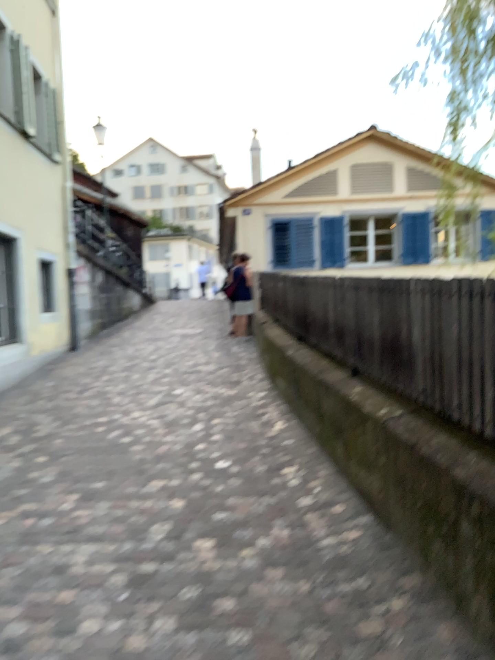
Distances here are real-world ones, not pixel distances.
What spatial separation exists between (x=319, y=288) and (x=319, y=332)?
0.41 m

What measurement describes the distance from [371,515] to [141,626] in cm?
134

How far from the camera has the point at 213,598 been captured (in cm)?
232

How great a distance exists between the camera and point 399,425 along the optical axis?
2602mm

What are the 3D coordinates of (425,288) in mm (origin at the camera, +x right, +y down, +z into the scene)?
(799, -152, 2473)

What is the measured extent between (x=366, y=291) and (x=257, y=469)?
1406 mm

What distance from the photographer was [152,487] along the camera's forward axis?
346 cm

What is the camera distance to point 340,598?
2.30 m

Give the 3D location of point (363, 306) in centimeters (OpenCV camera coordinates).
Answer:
(71, -10, 338)

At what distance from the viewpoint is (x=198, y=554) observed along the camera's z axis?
2.67m

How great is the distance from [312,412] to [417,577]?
216 cm

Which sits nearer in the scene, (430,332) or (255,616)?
(255,616)

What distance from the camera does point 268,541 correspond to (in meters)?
2.79

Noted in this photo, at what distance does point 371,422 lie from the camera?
2.95 meters

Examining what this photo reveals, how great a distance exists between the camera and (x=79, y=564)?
257cm

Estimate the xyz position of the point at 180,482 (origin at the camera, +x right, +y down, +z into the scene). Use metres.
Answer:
(-0.42, 1.02, 3.54)

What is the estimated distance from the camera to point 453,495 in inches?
82.5

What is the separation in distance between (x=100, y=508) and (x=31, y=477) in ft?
2.41

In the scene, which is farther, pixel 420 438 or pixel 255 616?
pixel 420 438

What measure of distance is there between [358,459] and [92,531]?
4.95ft
